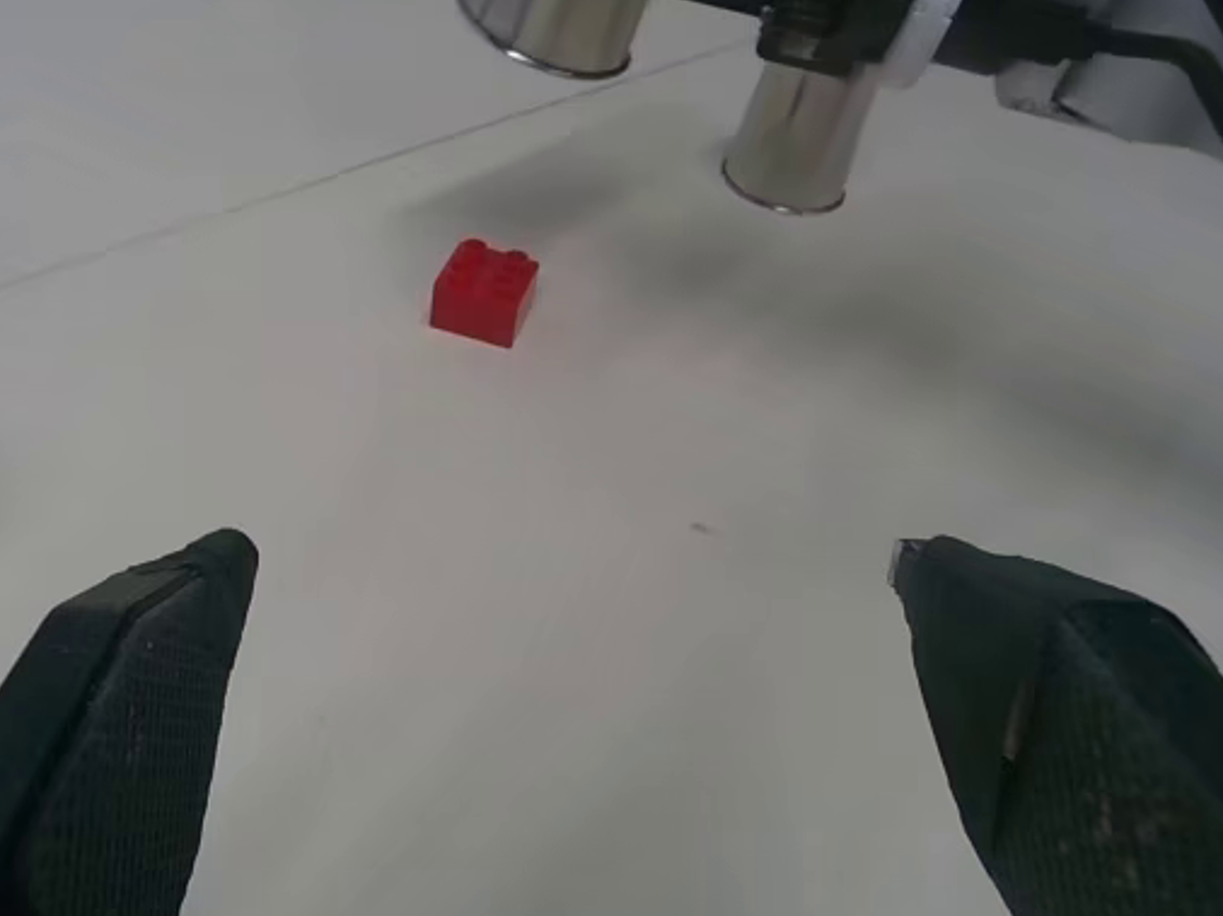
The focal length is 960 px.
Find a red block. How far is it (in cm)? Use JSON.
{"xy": [482, 291], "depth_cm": 32.9}
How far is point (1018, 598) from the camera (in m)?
0.078
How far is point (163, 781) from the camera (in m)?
0.076
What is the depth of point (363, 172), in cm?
40.3
